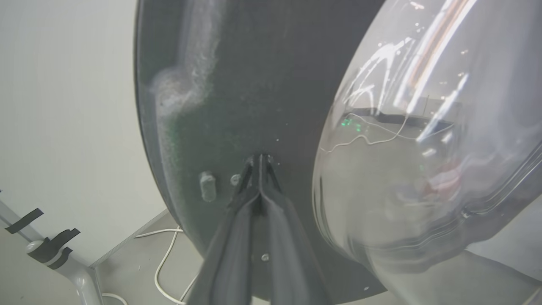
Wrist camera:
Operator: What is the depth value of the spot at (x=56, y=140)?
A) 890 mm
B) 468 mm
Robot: B) 468 mm
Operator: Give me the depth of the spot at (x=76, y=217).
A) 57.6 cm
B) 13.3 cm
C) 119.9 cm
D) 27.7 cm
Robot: A) 57.6 cm
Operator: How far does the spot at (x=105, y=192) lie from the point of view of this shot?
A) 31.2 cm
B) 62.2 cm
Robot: B) 62.2 cm
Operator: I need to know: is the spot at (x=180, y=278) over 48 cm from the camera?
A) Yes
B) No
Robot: A) Yes
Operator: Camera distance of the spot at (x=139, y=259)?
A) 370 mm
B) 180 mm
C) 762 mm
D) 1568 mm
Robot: C) 762 mm
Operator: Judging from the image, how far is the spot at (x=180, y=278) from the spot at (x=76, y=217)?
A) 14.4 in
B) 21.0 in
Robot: A) 14.4 in
